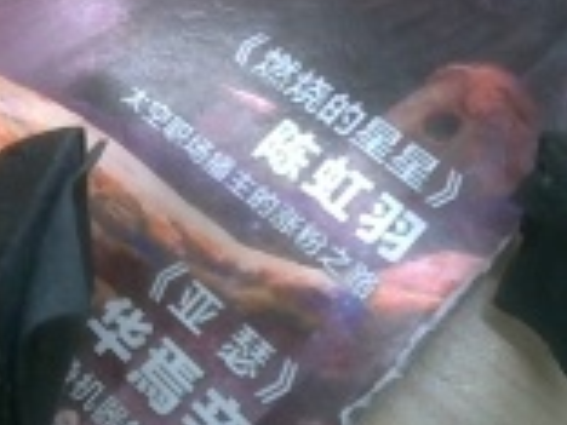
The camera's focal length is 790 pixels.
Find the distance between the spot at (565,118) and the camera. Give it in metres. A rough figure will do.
0.11 m
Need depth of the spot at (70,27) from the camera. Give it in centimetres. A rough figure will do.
12 cm
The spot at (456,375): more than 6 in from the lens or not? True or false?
False
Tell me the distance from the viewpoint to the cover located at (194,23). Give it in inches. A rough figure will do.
5 in
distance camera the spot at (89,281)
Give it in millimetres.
103 mm
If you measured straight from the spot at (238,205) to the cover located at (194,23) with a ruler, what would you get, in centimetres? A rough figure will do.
3 cm
